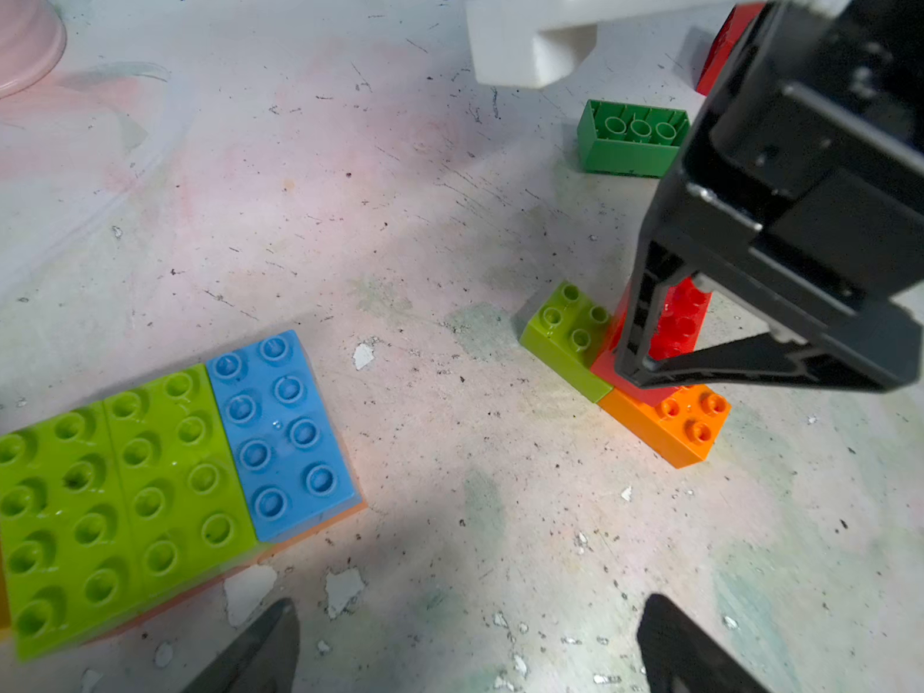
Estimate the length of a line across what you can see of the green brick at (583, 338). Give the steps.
Real span ≈ 3.5 cm
Opposite edges: (556, 372), (606, 311)
Span in pixels = sqrt((606 - 556)^2 + (372 - 311)^2) = 79 px
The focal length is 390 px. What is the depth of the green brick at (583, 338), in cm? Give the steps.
Depth = focal length * real span / span in pixels = 390 * 3.5 / 79 = 17.3 cm
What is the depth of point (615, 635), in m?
0.160
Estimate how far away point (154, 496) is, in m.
0.123
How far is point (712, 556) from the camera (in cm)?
17.5
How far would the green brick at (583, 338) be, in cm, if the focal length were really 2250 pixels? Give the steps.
Depth = focal length * real span / span in pixels = 2250 * 3.5 / 79 = 99.7 cm
